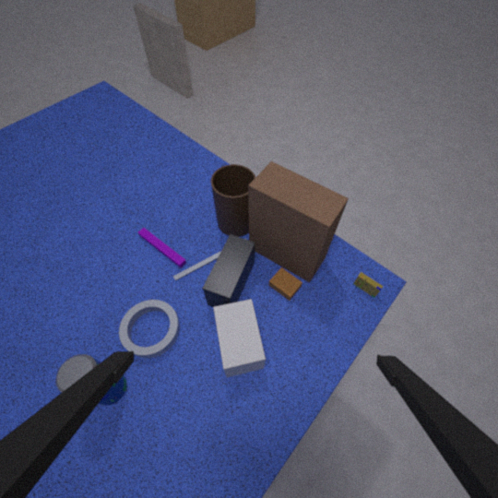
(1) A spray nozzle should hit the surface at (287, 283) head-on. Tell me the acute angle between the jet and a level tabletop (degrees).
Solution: 90°
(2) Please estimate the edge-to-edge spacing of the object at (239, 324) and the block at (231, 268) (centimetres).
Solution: 0.7cm
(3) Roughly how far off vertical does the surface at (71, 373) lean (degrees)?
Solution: 90°
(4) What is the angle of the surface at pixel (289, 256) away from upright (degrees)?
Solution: 0°
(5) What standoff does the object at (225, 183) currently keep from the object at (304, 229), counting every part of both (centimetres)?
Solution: 2.1cm
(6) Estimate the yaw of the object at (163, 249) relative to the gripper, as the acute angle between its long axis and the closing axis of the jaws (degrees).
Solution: 37°
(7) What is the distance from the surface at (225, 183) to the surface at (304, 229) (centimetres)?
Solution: 23.9cm
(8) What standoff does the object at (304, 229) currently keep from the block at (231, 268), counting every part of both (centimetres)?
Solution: 2.4cm
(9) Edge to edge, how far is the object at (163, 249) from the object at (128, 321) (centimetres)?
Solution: 8.6cm
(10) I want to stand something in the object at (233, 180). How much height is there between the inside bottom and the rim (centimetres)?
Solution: 12.8cm
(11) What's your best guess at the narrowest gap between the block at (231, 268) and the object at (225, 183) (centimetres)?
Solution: 4.7cm
